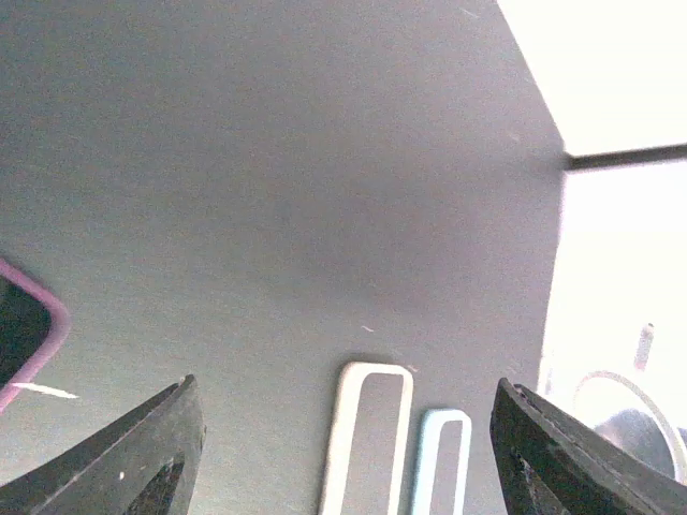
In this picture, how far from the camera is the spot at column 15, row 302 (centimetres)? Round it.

15 cm

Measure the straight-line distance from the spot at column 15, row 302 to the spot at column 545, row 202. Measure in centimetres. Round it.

70 cm

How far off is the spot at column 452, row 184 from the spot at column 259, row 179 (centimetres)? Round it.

24 cm

